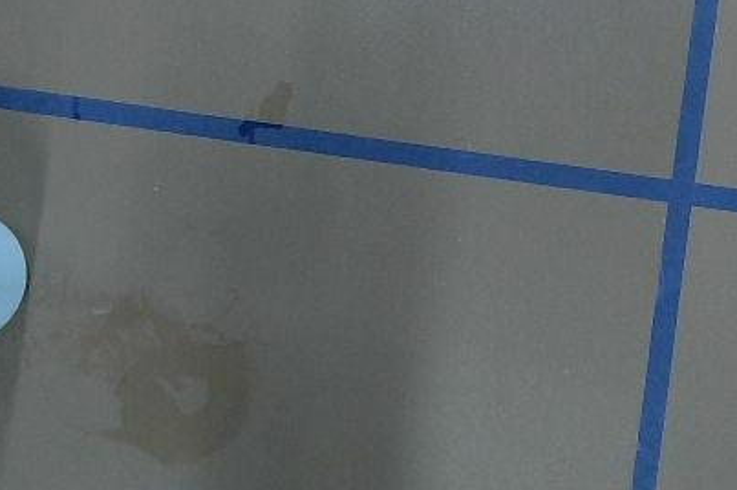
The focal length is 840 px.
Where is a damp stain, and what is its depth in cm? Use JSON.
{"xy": [181, 377], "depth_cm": 36.2}
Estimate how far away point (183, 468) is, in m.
0.360
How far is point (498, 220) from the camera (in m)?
0.363
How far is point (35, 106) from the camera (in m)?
0.372
